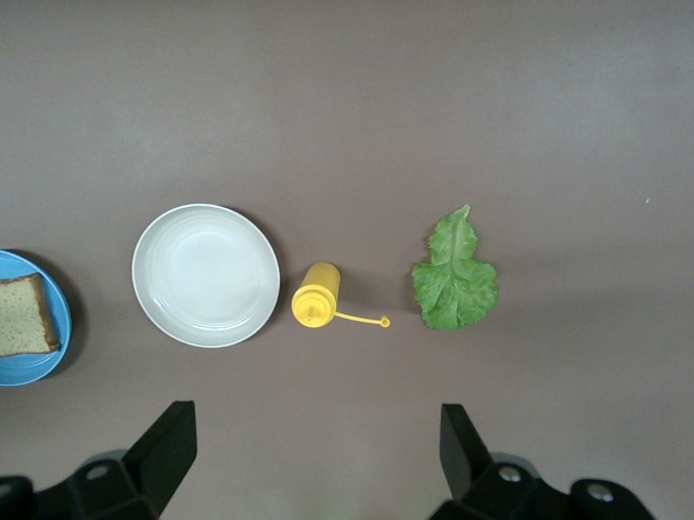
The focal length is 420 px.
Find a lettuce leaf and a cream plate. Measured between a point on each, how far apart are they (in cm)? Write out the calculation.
Lettuce leaf: pixel (457, 289), depth ≈ 56.9 cm
Cream plate: pixel (206, 270), depth ≈ 57.8 cm
Gap in the image plane ≈ 34.4 cm
Depth gap = 57.8 - 56.9 = 0.9 cm
Distance = √(gap in the image plane² + depth gap²) = √(34.4² + 0.9²) = 34.4 cm
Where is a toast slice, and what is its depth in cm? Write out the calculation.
Position in the image: (27, 329)
Opposite edges: (24, 276), (30, 354)
Span in pixels = √((30 - 24)² + (354 - 276)²) = 78 px
True span ≈ 11.0 cm
Depth = focal length · true span / span in pixels = 420 · 11.0 / 78 = 59.2 cm
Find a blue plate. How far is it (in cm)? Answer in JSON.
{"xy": [23, 368], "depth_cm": 58.5}
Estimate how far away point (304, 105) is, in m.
0.539
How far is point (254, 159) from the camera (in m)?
0.553
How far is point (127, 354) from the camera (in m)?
0.609
